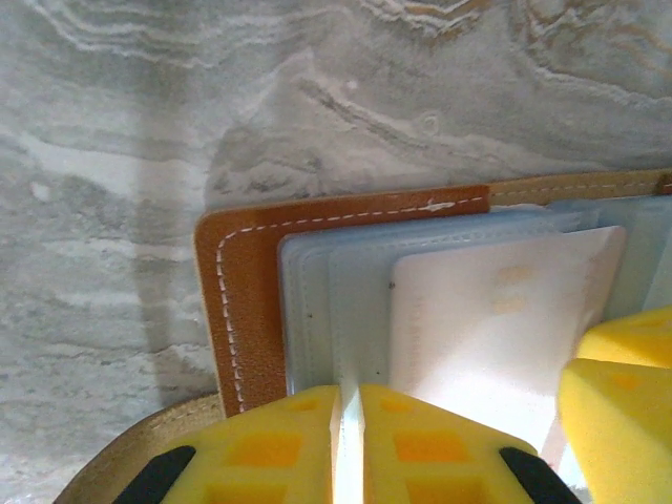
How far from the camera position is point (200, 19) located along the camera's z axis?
0.200 feet

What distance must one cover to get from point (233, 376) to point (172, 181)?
0.133 feet

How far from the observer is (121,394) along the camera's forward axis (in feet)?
0.275

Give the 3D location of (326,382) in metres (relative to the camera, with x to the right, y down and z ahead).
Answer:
(-0.003, 0.028, 0.089)

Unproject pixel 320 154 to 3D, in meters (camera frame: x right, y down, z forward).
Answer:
(-0.004, -0.018, 0.075)

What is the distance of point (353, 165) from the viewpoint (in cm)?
7.7

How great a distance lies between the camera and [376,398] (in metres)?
0.080

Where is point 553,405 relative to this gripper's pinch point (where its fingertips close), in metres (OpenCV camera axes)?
(0.057, 0.007, 0.019)

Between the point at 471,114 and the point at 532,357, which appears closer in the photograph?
the point at 471,114

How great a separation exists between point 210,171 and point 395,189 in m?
0.035

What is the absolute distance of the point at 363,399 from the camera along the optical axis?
0.262 feet

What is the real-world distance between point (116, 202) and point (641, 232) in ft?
0.368

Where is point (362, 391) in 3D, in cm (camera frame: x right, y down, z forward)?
(0.4, 2.8, 8.4)

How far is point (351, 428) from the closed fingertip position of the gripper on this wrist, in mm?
9

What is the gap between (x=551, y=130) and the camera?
0.086 metres

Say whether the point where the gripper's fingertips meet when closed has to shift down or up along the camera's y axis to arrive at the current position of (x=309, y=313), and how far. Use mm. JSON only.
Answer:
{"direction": "up", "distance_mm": 23}

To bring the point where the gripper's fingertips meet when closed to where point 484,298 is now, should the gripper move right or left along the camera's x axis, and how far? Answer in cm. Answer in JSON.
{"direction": "right", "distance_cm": 3.0}

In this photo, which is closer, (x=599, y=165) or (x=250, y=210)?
(x=250, y=210)

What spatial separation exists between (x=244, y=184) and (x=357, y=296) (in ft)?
0.100

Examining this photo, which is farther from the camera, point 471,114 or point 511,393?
point 511,393

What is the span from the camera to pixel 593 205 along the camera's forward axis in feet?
0.299

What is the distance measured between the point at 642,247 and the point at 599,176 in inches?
0.89

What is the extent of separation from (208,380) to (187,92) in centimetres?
5.8

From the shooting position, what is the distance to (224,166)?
71 millimetres

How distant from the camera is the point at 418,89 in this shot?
2.94 inches
